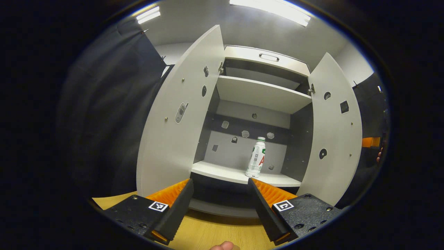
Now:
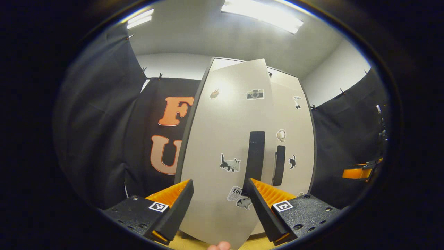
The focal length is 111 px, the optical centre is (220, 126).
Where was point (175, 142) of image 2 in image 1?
hidden
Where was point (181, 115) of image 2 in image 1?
hidden
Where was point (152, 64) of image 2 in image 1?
[171, 53]
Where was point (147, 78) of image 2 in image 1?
[166, 65]
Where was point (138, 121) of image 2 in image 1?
hidden
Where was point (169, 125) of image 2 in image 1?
hidden
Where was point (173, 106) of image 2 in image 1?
hidden
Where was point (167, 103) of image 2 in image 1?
hidden
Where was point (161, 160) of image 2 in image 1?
hidden
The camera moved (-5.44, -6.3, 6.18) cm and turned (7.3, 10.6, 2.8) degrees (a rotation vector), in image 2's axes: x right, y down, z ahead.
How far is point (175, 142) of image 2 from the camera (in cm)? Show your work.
Match in image 1: hidden, so can't triangulate
Depth by eye ≈ 76.0 cm
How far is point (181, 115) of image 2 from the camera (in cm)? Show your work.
Match in image 1: hidden, so can't triangulate
Depth by eye ≈ 83.3 cm
